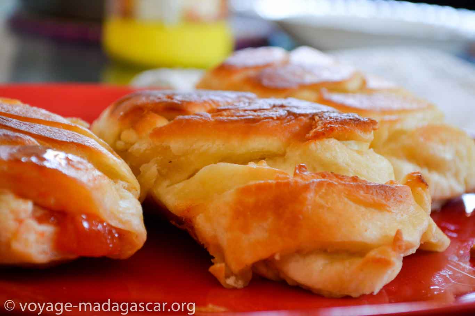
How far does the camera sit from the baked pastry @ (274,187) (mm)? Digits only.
215
